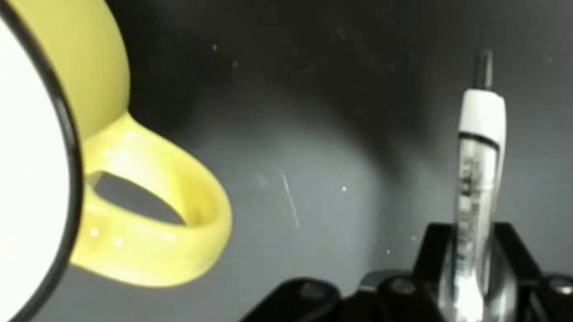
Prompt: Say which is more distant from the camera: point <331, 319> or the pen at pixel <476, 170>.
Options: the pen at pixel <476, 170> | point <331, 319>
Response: the pen at pixel <476, 170>

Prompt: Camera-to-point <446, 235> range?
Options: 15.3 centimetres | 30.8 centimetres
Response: 15.3 centimetres

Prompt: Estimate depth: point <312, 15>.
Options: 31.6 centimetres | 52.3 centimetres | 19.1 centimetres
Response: 19.1 centimetres

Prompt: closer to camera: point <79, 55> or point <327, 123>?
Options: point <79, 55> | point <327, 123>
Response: point <79, 55>

